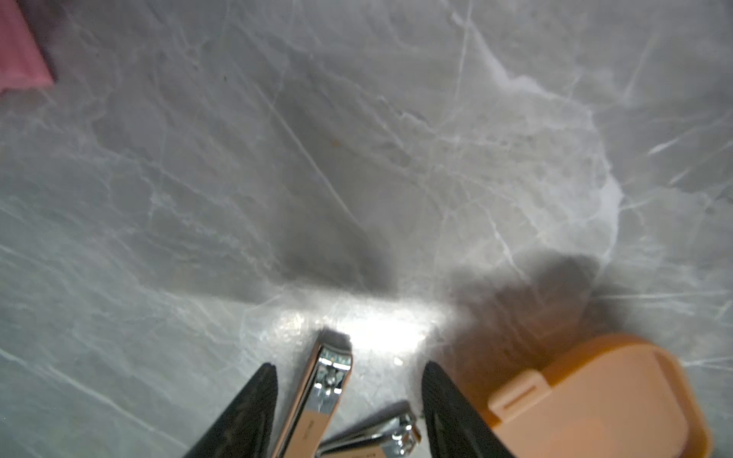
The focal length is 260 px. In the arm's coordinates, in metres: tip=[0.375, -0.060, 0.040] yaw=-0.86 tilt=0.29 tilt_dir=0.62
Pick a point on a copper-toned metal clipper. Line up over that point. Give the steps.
Copper-toned metal clipper: pixel (322, 396)
Where the gripper would land: (353, 333)
Offset right in the image ≈ -0.015 m
Offset up in the image ≈ -0.027 m
Image right, in the arm's axes = (cos(yaw), sin(yaw)) = (cos(-0.86), sin(-0.86)) = (0.652, -0.758)
Image up, in the arm's axes = (-sin(yaw), cos(yaw)) = (0.758, 0.652)
Move = offset right * image right + offset up * image up = -0.015 * (0.652, -0.758) + (-0.027) * (0.758, 0.652) = (-0.030, -0.006) m
Goal = tip + move = (0.375, -0.060) + (-0.030, -0.006) = (0.345, -0.066) m
Distance to move = sqrt((-0.030)^2 + (-0.006)^2) = 0.031 m
Lined up before the move (within 0.02 m)? 0.031 >= 0.02, so no
